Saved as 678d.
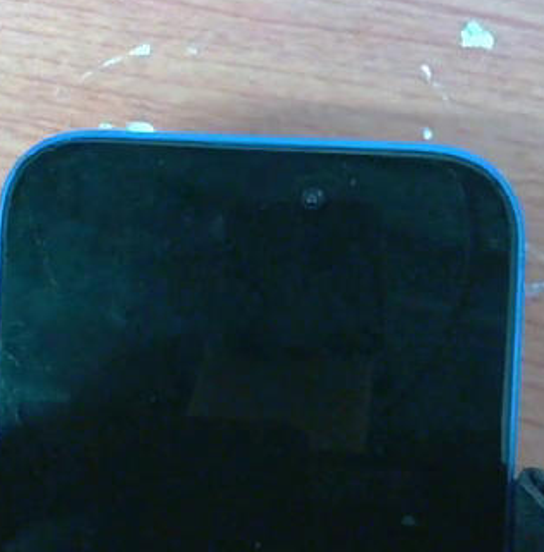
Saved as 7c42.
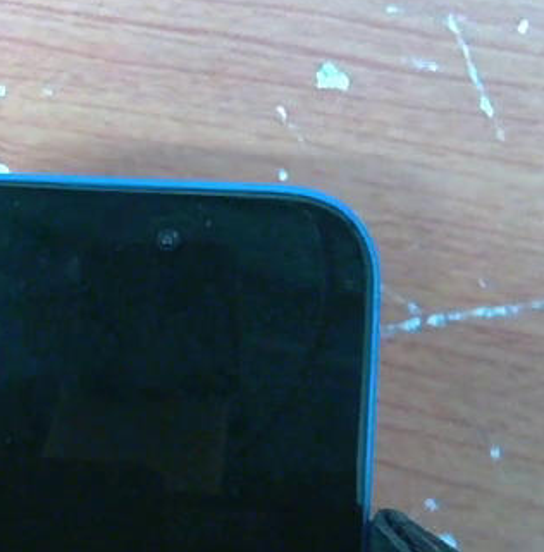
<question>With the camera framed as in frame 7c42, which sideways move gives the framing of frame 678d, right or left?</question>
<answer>left</answer>
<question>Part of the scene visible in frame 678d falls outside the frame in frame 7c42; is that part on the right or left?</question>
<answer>left</answer>
